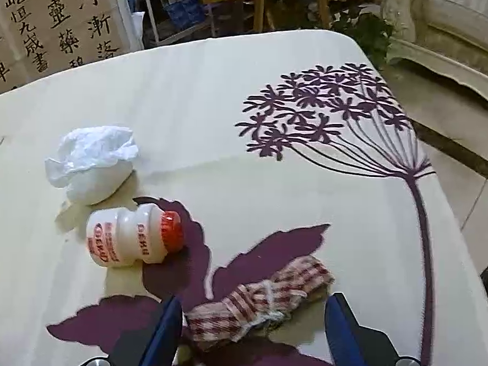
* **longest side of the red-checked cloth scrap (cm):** 5.9
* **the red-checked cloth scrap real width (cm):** 1.9
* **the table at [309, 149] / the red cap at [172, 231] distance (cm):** 8.7
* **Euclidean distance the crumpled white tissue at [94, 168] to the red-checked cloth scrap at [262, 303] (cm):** 10.3
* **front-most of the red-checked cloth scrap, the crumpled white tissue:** red-checked cloth scrap
